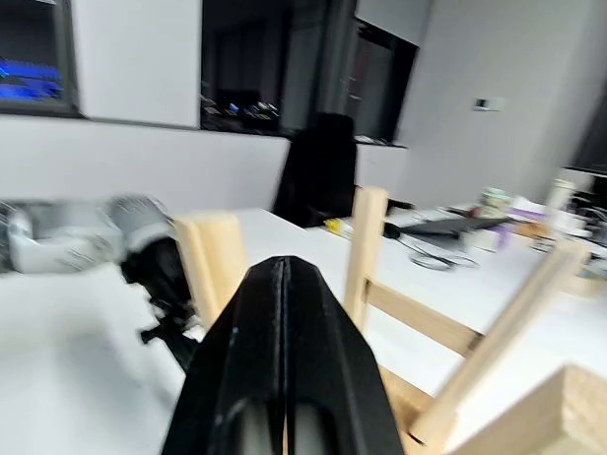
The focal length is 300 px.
(1) Looking at this photo, what's the depth of the surface at column 548, row 354 in cm? Round it. Say it as you would aloud.
Solution: Forty-eight centimetres.
(2) What's the camera's distance to the surface at column 577, row 229 in cm? Round it. Say it as you would aloud.
Solution: One hundred nineteen centimetres.
(3) Pick the farther one: the surface at column 492, row 441 or the surface at column 484, row 209.
Solution: The surface at column 484, row 209.
(4) Estimate how far from the lens the surface at column 113, row 223 is. Measure in cm. Round it. Say it as you would aloud.
Solution: Twenty-nine centimetres.
(5) Depth comparison between the surface at column 543, row 219 and the surface at column 120, row 233: which is farther?
Solution: The surface at column 543, row 219.
